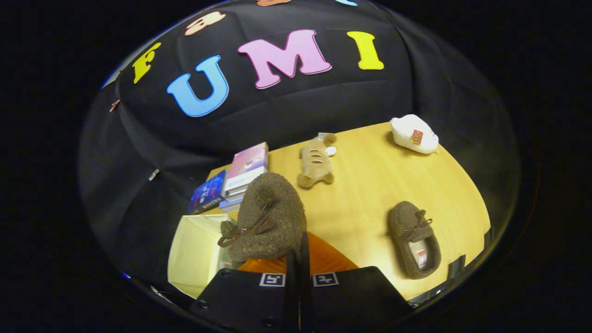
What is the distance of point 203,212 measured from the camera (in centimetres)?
52.8

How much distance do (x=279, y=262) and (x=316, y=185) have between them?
1.337 feet

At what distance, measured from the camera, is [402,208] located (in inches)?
11.10

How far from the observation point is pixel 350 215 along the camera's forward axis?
369 millimetres

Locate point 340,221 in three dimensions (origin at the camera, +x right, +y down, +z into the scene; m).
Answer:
(0.105, 0.146, 0.367)

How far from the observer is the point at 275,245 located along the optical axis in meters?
0.100

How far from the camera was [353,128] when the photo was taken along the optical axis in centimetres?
75.1

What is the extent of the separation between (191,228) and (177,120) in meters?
0.660

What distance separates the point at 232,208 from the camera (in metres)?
0.494

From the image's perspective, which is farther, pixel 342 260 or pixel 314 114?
pixel 314 114

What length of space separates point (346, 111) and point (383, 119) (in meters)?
0.254

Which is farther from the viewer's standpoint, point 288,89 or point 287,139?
point 287,139

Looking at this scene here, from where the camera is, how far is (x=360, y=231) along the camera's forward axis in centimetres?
32.5

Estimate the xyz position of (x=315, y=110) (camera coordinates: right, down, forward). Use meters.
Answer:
(0.074, -0.338, 0.663)

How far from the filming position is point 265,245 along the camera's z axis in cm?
9.9

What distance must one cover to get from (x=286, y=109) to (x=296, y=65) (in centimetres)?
24.8

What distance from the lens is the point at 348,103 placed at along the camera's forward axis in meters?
0.650

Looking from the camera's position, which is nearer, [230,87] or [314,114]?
[230,87]

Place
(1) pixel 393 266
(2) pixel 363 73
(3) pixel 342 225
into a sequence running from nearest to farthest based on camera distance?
(1) pixel 393 266 → (3) pixel 342 225 → (2) pixel 363 73

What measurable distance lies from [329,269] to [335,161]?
19.91 inches

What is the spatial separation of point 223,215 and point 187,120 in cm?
66.4

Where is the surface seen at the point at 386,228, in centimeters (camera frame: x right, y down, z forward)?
(21.2, 15.7, 30.5)

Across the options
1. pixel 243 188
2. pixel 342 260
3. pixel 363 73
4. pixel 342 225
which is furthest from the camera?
pixel 363 73
